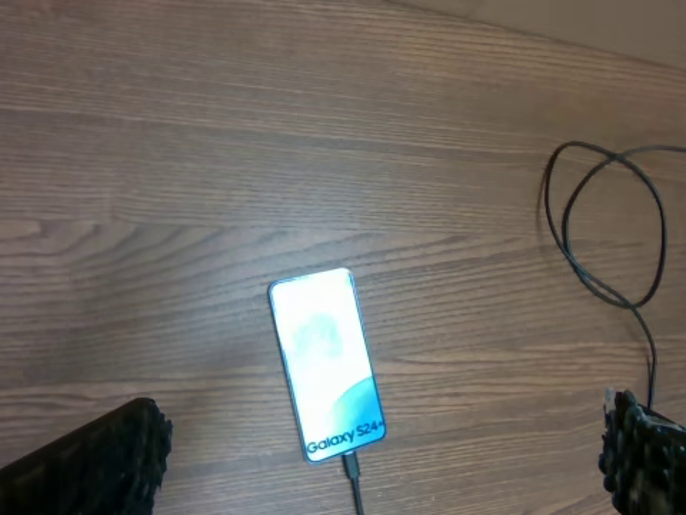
Along whichever side is longest, how long is the phone located at (313, 299) (centimetres)? -> around 15.7 cm
Determine the physical width of the phone located at (313, 299). [centimetres] -> around 7.4 cm
depth from camera for the phone located at (313, 299)
[centimetres] -> around 41.2 cm
